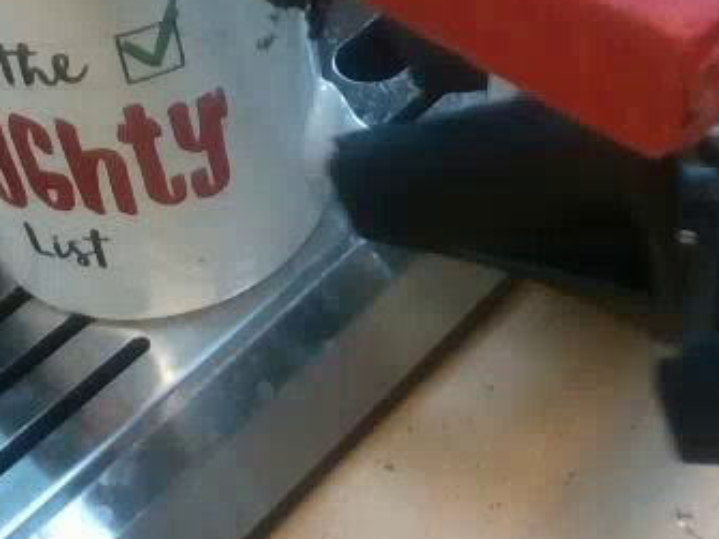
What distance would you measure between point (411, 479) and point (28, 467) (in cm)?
9.4

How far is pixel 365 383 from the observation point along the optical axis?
290 millimetres

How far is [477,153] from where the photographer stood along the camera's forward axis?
0.229m

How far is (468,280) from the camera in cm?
30.7

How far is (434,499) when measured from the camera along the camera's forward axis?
1.002 ft

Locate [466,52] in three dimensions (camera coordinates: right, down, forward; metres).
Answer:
(0.011, -0.022, 0.134)

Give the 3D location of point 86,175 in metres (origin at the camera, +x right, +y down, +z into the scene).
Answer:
(-0.051, -0.018, 0.244)

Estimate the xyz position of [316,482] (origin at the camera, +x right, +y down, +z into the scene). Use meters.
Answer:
(-0.010, 0.051, 0.311)

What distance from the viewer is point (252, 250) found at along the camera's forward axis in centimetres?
27.3

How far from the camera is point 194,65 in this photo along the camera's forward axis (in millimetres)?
233

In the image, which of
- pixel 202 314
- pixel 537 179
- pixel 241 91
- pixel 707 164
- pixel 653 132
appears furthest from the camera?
pixel 202 314

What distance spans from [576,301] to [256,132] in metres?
0.121

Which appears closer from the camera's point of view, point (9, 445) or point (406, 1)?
point (406, 1)

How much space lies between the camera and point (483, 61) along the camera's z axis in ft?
0.434

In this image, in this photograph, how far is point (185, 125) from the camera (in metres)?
0.241

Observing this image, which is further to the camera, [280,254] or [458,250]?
[280,254]

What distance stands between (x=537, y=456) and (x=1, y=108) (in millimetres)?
151

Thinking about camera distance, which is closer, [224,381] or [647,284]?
[647,284]

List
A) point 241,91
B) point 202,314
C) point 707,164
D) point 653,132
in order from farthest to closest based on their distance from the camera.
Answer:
1. point 202,314
2. point 241,91
3. point 707,164
4. point 653,132

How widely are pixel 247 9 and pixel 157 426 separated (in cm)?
8.5

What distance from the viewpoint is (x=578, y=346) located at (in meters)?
0.331

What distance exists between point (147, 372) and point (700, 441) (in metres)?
0.123

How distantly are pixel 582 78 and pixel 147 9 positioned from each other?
0.378ft
